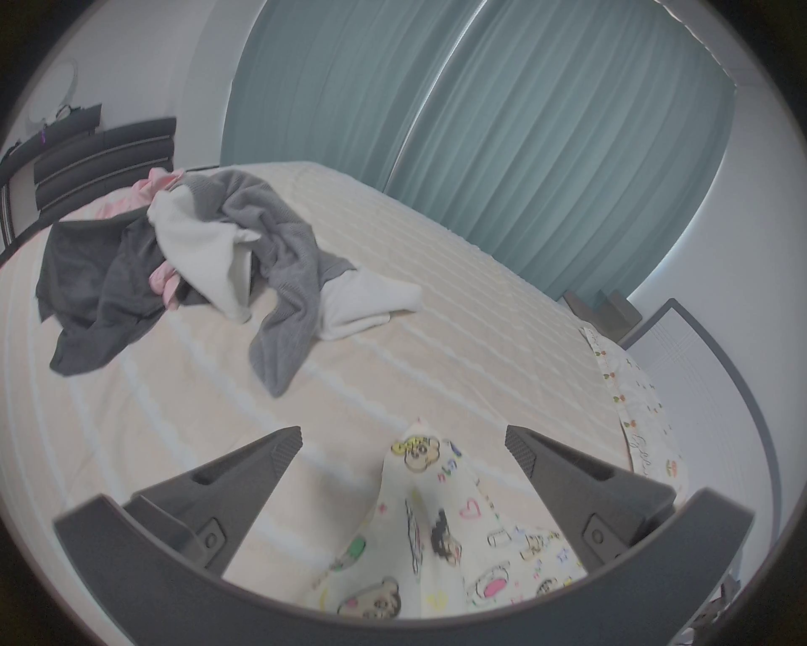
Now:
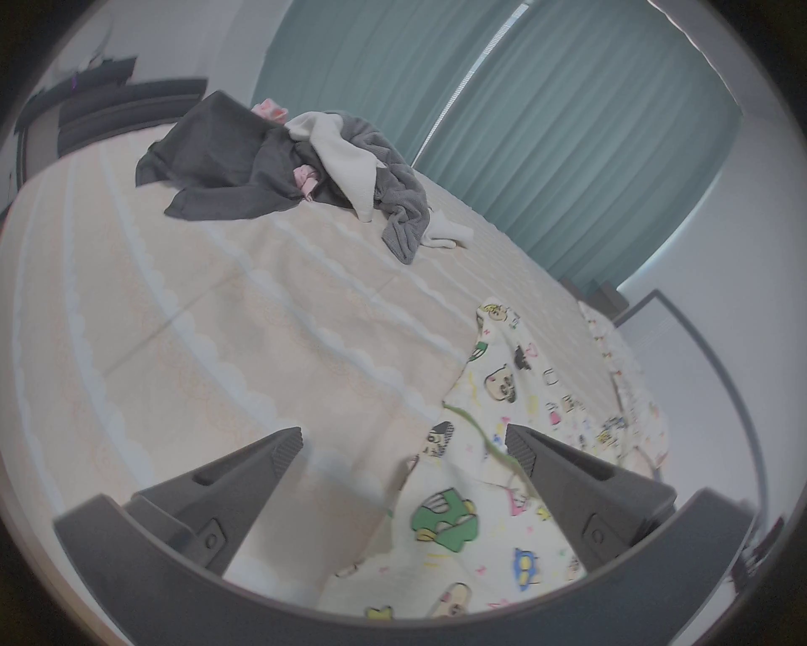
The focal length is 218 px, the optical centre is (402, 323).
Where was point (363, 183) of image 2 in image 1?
[217, 277]
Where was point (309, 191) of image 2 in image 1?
[170, 297]
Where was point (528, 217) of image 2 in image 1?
[520, 230]
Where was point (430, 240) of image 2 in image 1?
[338, 329]
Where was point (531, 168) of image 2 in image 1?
[517, 173]
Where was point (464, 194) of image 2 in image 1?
[444, 214]
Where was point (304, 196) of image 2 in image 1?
[164, 306]
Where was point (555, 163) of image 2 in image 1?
[544, 165]
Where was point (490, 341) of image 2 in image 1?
[378, 530]
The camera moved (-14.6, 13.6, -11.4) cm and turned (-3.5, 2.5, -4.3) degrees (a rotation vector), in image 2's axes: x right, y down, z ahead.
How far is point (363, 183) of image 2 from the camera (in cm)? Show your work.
In image 1: (217, 277)
Lens distortion: too large to triangulate
Depth by eye ≈ 29.0 cm
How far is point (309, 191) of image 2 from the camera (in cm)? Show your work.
In image 1: (170, 297)
Lens distortion: too large to triangulate
Depth by eye ≈ 28.4 cm
